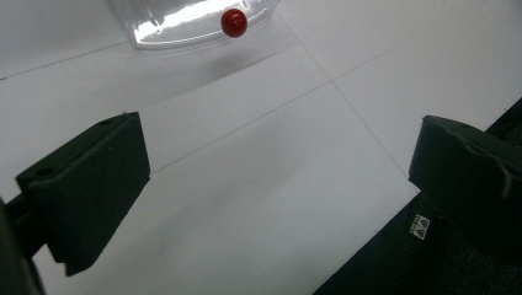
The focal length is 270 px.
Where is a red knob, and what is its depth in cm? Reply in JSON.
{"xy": [234, 21], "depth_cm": 16.7}
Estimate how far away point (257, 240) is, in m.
0.153
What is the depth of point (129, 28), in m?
0.186
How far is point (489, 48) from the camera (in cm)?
28.6
